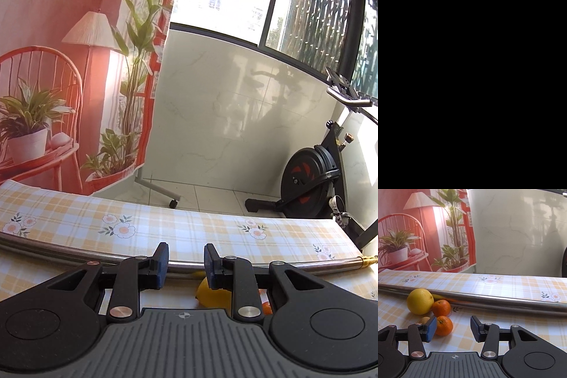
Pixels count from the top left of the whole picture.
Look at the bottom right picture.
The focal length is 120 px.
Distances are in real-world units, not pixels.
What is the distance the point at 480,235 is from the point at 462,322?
45.56 inches

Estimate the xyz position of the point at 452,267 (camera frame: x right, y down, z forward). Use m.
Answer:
(-0.170, -0.141, 1.049)

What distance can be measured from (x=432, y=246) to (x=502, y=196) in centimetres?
86.1

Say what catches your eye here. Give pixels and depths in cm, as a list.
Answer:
- pale wall [517,224]: 108.5 cm
- worktop [519,321]: 21.1 cm
- steel pole [492,301]: 23.4 cm

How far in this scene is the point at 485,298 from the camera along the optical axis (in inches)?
9.39

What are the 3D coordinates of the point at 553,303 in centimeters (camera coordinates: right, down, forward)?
(16.0, 3.6, 20.1)

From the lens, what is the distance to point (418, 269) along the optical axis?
82.1cm

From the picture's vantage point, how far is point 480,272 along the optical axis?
1.422m

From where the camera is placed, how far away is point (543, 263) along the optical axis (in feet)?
3.920

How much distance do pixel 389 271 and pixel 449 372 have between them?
664mm

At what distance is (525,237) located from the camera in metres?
1.127

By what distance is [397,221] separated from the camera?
1.971 feet

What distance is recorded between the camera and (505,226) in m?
1.123

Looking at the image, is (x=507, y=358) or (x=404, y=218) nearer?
(x=507, y=358)

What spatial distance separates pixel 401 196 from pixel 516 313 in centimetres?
88.3

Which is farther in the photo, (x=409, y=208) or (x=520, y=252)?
(x=520, y=252)

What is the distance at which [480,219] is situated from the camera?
3.736 ft
